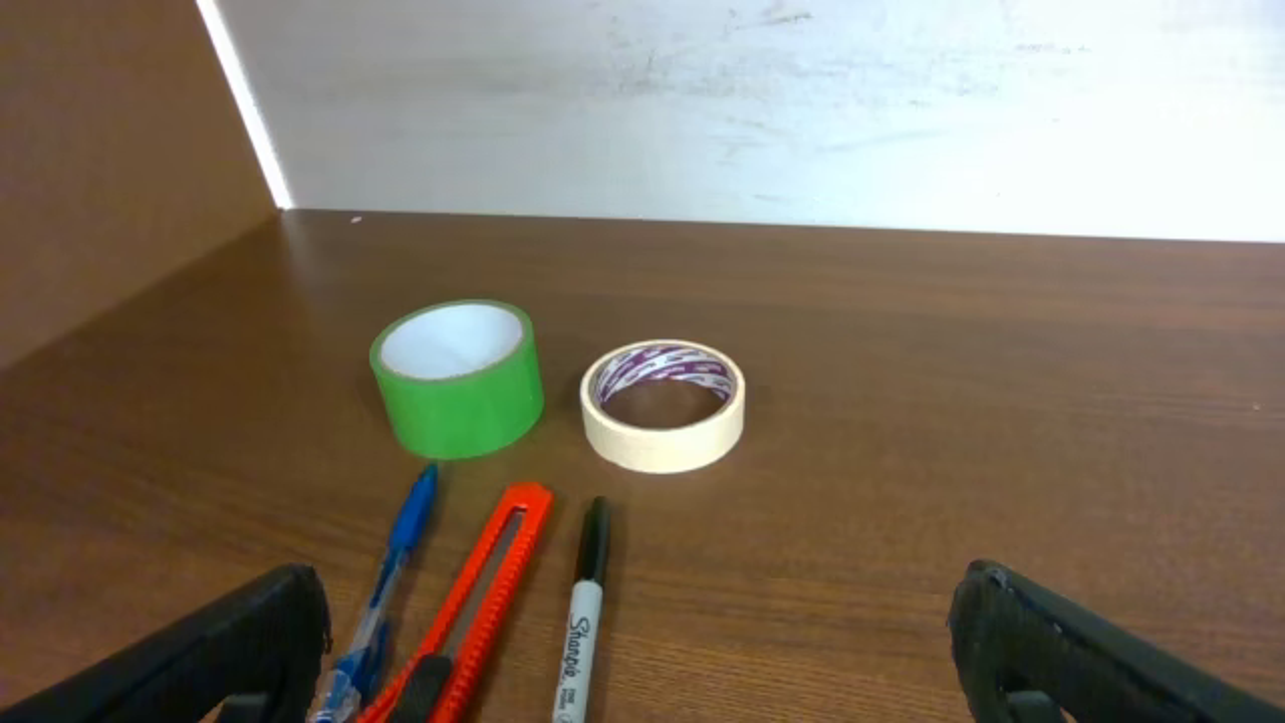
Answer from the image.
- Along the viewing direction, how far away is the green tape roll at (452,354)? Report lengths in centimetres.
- Estimated at 39.4 centimetres.
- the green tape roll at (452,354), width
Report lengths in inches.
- It's about 3.3 inches across.
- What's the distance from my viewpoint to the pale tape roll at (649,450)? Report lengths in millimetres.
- Roughly 329 millimetres from the viewpoint.
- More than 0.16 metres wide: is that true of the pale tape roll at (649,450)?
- No
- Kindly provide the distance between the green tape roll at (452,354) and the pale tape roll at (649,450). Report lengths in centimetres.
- About 14.4 centimetres, straight-line.
